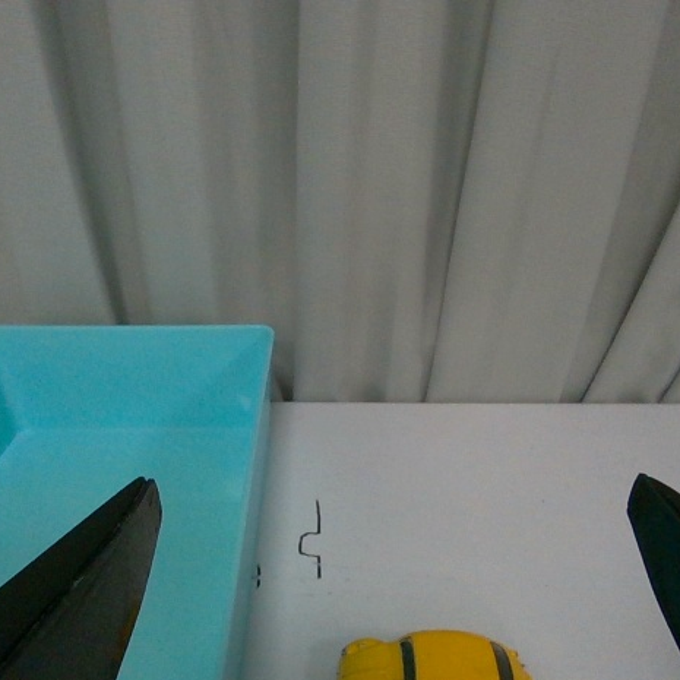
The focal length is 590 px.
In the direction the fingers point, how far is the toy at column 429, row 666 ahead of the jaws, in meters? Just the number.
0.102
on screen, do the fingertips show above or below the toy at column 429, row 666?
above
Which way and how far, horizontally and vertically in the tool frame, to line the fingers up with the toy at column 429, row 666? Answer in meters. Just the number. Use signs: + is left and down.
-0.041, 0.216
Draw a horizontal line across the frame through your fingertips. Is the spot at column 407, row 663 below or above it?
below
